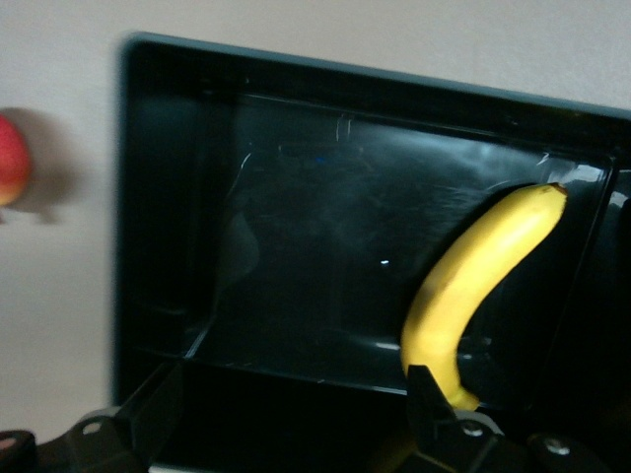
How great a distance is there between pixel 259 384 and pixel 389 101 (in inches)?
9.31

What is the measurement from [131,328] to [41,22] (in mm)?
222

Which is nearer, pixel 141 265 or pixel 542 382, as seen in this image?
pixel 141 265

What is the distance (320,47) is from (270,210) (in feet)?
0.390

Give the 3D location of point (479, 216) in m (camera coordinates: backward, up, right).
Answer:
(-0.285, 0.018, 0.121)

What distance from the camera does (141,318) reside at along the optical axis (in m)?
0.235

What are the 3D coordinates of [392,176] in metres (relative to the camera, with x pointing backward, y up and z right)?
(-0.280, 0.047, 0.054)

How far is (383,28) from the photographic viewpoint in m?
0.256

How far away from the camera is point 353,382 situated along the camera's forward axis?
12.74 inches

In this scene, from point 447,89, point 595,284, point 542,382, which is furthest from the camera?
point 542,382

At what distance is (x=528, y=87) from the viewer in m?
0.262

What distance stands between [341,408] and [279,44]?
275 millimetres

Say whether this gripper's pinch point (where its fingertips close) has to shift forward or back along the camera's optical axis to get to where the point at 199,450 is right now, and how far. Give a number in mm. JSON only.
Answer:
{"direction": "forward", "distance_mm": 82}

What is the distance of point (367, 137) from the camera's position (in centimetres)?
27.3

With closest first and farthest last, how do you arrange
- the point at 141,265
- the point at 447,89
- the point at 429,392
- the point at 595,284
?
the point at 429,392 < the point at 447,89 < the point at 141,265 < the point at 595,284

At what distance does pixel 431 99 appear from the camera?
0.667 feet

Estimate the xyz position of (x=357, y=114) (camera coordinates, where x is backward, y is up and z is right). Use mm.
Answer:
(-269, 89, 27)

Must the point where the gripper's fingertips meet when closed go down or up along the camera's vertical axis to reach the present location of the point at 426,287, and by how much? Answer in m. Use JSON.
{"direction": "up", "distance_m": 0.029}

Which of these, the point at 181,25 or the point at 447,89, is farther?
the point at 181,25

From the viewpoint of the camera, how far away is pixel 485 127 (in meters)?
0.264

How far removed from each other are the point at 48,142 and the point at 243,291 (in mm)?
183

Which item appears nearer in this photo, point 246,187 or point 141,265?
point 141,265

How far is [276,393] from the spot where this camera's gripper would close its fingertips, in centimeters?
15.7

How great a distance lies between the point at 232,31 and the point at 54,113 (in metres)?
0.144

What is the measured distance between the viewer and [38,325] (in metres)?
0.322

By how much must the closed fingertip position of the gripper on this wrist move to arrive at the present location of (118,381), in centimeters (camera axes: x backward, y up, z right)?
(-5.6, -2.0, -10.6)

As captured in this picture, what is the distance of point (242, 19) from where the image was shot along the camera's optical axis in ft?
0.846
